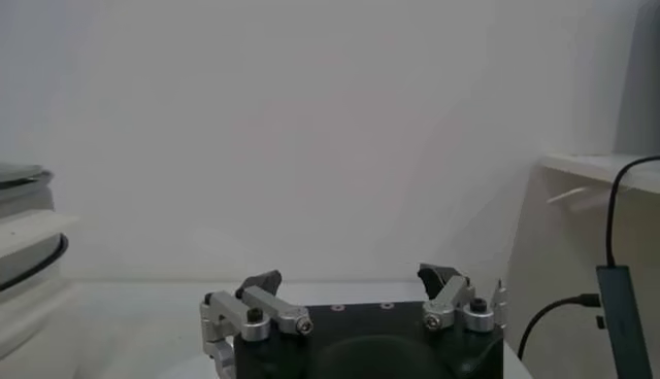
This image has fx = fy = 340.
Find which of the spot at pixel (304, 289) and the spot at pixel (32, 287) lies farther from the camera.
The spot at pixel (304, 289).
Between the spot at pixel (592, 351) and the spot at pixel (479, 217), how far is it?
~25 cm.
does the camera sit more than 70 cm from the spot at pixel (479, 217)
No.
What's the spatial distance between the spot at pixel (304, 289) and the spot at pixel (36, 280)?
~34 cm.
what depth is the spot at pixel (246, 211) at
~56 cm.
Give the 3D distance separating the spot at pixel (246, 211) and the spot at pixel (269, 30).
~28 cm.
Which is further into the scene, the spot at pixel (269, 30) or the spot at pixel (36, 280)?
The spot at pixel (269, 30).
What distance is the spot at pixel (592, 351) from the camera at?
~51 cm.
